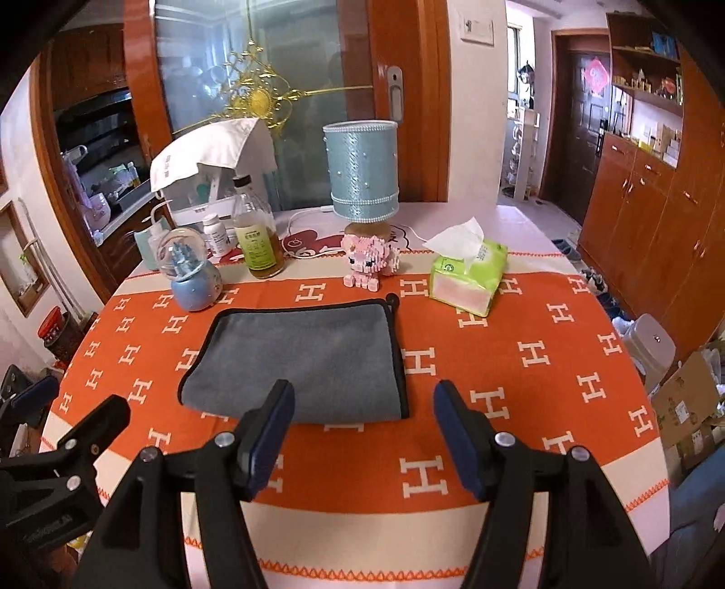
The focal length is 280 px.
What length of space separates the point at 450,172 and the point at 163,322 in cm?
77.2

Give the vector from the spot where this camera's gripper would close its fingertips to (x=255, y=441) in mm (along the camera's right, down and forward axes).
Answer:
(-37, 7, -49)

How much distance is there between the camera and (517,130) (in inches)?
84.58

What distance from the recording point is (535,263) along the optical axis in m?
0.485

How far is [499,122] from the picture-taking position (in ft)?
1.761

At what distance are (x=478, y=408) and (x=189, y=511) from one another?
37.0cm

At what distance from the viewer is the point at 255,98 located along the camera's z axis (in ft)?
1.727

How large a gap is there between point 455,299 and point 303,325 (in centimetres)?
23.0

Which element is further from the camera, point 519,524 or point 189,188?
point 189,188

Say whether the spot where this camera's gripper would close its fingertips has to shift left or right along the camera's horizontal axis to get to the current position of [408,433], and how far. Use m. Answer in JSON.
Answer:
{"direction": "right", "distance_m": 0.049}

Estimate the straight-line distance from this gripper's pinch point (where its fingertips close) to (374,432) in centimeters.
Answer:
18.8

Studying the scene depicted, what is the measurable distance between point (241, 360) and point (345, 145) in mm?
379

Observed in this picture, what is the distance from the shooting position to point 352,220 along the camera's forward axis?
50.0cm

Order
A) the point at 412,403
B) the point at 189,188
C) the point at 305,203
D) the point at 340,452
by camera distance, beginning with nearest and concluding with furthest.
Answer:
the point at 340,452 < the point at 412,403 < the point at 189,188 < the point at 305,203

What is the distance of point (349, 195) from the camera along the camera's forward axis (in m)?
0.468

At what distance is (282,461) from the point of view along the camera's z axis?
10.48 inches

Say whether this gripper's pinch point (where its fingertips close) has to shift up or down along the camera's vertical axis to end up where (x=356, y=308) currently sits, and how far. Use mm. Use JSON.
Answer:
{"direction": "up", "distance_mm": 41}

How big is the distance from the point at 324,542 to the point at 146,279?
2.350 feet

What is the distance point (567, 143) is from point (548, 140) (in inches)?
9.40

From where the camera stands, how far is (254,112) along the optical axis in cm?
55.2

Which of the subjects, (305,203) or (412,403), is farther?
(305,203)

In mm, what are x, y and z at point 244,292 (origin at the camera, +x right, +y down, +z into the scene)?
(-220, -35, 480)

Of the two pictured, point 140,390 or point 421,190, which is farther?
point 421,190

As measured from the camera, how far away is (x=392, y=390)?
301mm

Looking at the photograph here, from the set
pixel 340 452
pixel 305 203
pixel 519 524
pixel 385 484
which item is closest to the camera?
pixel 519 524

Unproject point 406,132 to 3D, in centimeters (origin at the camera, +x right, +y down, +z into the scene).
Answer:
(10.9, -45.8, 59.4)

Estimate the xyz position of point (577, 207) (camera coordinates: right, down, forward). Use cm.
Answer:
(221.5, -107.5, 208.1)
